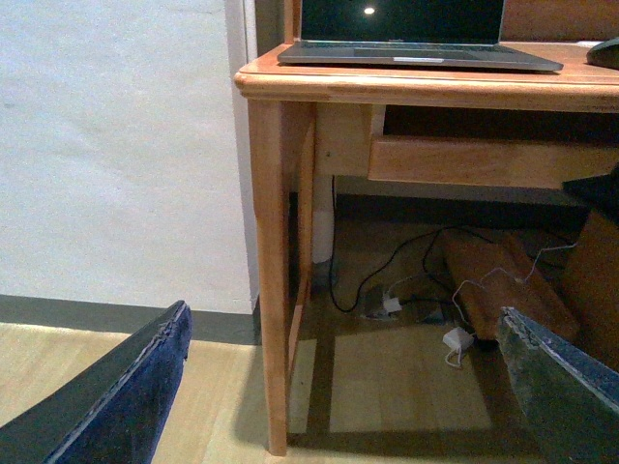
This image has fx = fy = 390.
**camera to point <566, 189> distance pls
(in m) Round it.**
The depth is 0.35 metres.

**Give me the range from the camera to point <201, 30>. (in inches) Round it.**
25 inches or so.

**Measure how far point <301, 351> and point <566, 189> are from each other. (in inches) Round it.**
30 inches

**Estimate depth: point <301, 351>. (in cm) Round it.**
About 98 centimetres.

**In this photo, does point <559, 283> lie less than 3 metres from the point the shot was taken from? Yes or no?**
Yes.

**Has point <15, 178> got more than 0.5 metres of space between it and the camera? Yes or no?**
Yes.

